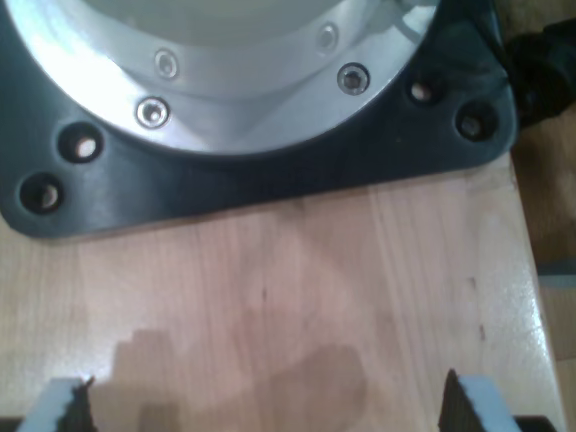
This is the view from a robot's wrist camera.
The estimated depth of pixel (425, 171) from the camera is 17 cm.
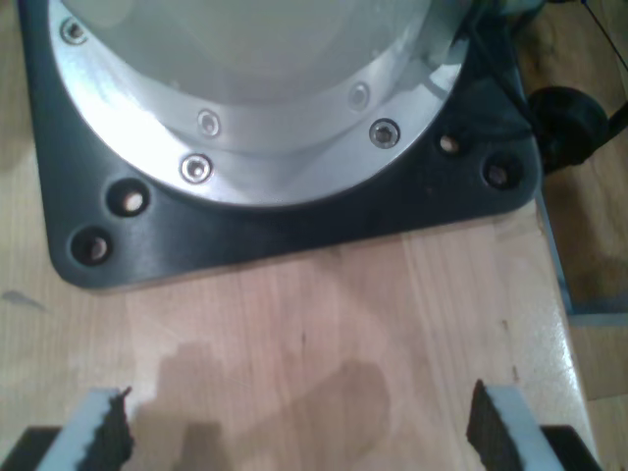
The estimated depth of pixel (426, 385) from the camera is 17 cm.
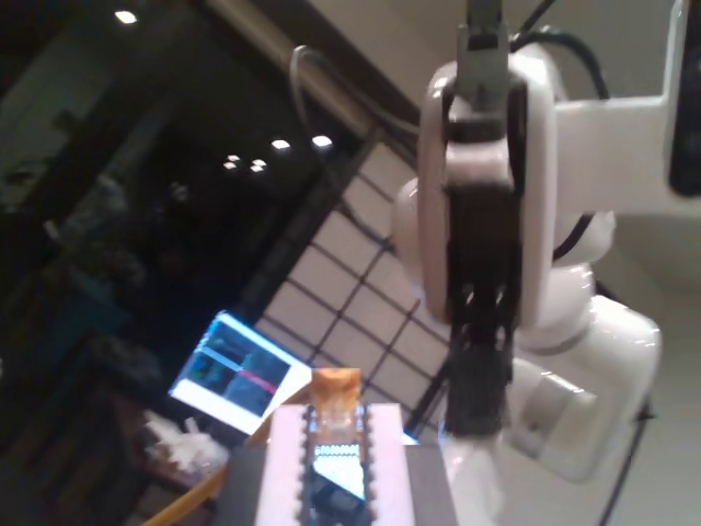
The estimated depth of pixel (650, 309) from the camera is 399 cm.
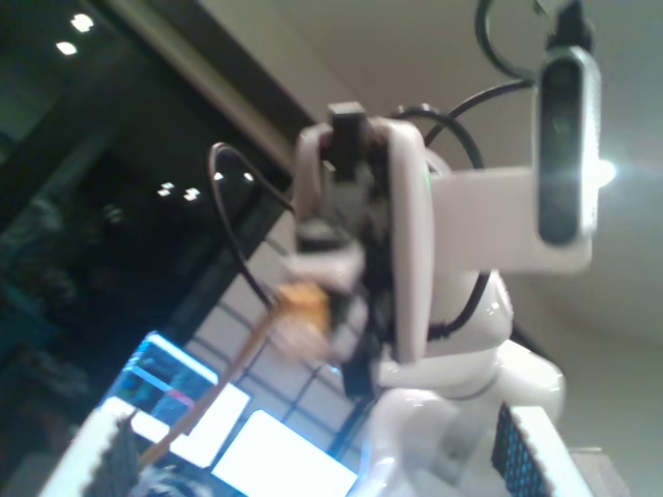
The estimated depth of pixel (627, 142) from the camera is 262 cm.
